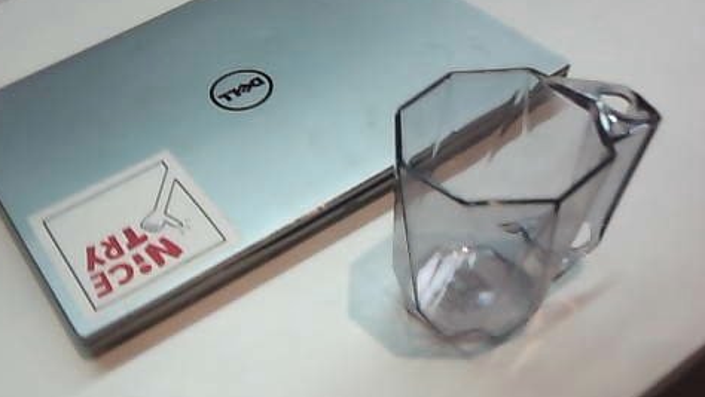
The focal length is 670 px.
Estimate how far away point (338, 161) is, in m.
0.38
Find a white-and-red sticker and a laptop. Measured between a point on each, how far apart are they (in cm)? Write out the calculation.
White-and-red sticker: pixel (143, 222), depth ~ 36.7 cm
Laptop: pixel (170, 155), depth ~ 39.6 cm
Difference in the image plane ~ 4.4 cm
Depth difference = 39.6 - 36.7 = 2.9 cm
Straight-line distance = sqrt(difference in the image plane**2 + depth difference**2) = sqrt(4.4**2 + 2.9**2) = 5.3 cm
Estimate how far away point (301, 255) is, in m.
0.36
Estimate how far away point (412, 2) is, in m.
0.46
